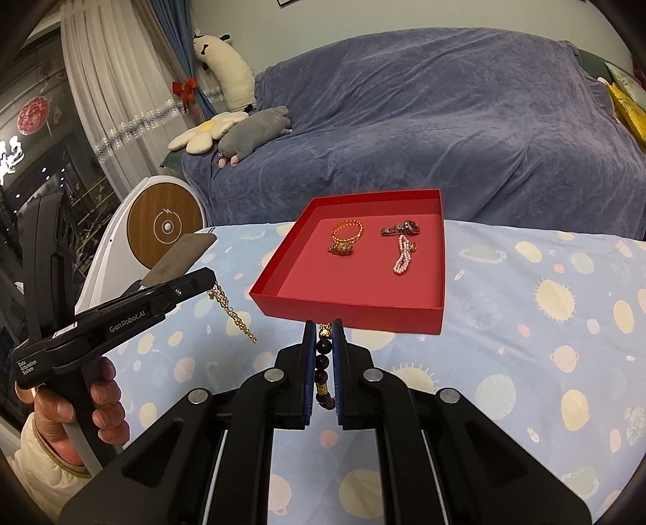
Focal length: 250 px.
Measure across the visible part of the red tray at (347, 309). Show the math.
Physical size ≈ 25.2 cm
Edges: (274, 253), (444, 263)
Size in pixels = sqrt((444 - 274)^2 + (263 - 253)^2) = 170 px
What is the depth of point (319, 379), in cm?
11.0
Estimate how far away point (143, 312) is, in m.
0.114
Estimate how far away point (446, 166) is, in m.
0.666
